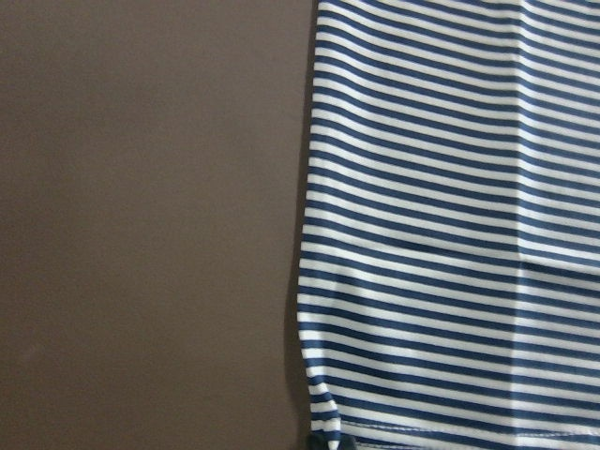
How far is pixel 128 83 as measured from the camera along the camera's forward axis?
0.555 ft

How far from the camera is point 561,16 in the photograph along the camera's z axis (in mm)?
203

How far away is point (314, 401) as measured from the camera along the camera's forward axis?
6.45 inches

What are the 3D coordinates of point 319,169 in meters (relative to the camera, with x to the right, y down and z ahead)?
(0.008, -0.023, 0.175)

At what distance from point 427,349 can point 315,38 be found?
13.5 centimetres

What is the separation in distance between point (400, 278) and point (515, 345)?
0.055 meters

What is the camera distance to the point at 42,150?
16.3 centimetres

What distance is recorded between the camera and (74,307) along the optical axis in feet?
0.521

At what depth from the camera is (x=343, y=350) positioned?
16.9cm

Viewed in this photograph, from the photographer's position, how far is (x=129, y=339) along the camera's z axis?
0.160 m

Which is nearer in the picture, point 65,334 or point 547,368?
point 65,334

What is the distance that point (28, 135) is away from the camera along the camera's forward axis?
0.163 metres

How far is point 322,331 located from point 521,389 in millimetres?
86

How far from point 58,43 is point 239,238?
10.3 cm

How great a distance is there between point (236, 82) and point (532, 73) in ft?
0.432

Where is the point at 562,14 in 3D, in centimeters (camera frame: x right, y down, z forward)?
(12.3, -10.0, 20.3)

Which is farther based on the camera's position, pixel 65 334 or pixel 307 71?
pixel 307 71

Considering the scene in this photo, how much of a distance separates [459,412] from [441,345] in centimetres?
2.7

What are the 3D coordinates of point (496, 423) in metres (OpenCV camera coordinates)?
(0.078, 0.078, 0.174)

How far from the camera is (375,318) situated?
17.1cm
